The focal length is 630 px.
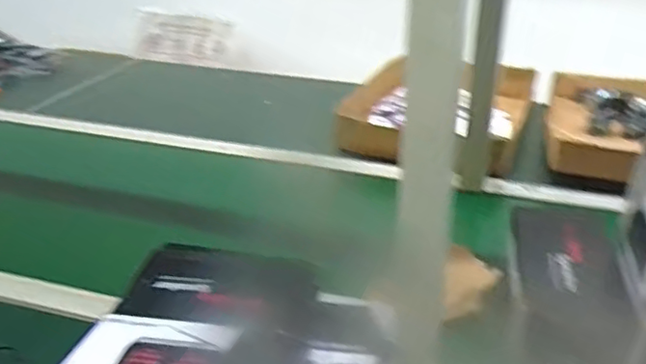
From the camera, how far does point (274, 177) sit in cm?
136.6

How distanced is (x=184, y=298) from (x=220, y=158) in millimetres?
717

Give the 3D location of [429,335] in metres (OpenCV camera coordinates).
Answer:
(0.102, 0.148, 0.593)

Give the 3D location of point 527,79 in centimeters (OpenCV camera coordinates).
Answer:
(46.9, -23.3, 142.2)

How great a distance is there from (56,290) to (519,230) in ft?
1.936

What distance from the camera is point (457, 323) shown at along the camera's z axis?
70.1cm

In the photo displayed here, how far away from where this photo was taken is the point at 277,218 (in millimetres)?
1418

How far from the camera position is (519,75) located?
141.7 centimetres

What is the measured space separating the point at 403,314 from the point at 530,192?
504 mm

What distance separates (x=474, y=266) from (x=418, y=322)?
0.601 feet

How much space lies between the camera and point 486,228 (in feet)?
3.292

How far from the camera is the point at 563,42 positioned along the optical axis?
1.740m

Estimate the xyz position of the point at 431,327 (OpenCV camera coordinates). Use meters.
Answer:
(0.104, 0.139, 0.590)

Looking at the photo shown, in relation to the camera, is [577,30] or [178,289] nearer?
[178,289]

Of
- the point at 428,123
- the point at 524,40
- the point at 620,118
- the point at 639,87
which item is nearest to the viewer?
the point at 428,123

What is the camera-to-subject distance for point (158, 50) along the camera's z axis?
9.232 feet

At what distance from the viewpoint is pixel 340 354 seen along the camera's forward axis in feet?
1.978

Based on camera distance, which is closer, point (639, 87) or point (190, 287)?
point (190, 287)

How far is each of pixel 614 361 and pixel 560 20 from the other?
132.8 cm

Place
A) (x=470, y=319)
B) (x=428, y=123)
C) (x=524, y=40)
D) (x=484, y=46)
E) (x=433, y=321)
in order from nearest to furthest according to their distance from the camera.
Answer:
(x=428, y=123) → (x=433, y=321) → (x=470, y=319) → (x=484, y=46) → (x=524, y=40)

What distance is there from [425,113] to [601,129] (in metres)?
0.835

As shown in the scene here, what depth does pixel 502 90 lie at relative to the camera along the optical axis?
143.0 cm

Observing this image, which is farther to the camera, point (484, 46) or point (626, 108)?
point (626, 108)
